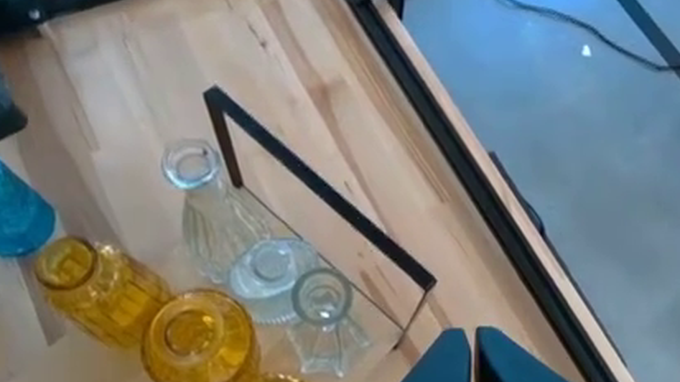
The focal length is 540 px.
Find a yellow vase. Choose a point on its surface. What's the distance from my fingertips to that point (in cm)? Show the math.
Where the fingertips would meet: at (472, 349), depth ≈ 10.9 cm
Yellow vase: at (104, 290), depth ≈ 32.2 cm
Forward = object depth - fingertip depth = 32.2 - 10.9 = 21.3 cm
Right of the fingertips ≈ -20.3 cm
Down from the fingertips ≈ 0.1 cm
Distance = sqrt(forward^2 + right^2 + down^2) = sqrt(21.3^2 + (-20.3)^2 + 0.1^2) = 29.4 cm
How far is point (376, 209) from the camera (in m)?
0.541
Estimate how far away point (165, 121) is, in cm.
54.2
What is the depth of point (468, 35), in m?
1.754
